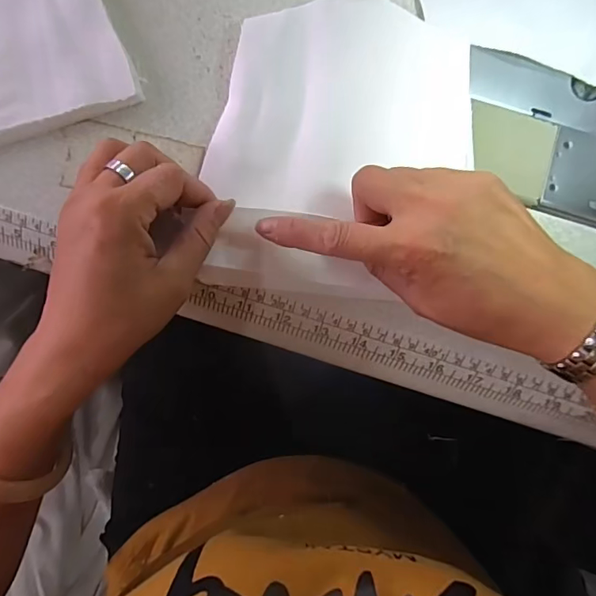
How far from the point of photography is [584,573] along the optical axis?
42.25 inches

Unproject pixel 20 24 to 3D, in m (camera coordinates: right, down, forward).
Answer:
(-0.179, -0.176, 0.281)

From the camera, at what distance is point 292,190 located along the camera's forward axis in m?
0.290

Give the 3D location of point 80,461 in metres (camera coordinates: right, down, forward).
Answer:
(-0.263, 0.194, 0.556)

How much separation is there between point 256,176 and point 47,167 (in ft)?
0.442

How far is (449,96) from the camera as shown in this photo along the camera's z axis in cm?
30.4

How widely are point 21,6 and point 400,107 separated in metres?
0.252

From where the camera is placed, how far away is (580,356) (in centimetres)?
23.7

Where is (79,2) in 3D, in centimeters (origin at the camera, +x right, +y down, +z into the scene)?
(-14.0, -19.0, 28.3)

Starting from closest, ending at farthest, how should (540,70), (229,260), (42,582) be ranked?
(229,260)
(540,70)
(42,582)

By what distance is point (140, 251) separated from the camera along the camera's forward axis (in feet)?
0.750

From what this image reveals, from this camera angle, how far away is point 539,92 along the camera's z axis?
0.319m

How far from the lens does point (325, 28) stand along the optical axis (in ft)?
0.987

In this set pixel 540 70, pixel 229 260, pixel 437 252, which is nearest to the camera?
pixel 437 252

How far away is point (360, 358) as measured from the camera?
31.9cm

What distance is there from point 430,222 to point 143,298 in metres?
0.147

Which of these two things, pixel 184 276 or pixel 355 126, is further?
pixel 355 126

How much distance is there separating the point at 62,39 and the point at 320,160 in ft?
0.597

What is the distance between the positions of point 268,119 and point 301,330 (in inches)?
5.35

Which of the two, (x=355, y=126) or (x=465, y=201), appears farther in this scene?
(x=355, y=126)

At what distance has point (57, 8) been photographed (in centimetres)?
28.3

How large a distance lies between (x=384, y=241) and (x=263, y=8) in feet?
0.627

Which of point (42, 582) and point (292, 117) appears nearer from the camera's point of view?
point (292, 117)
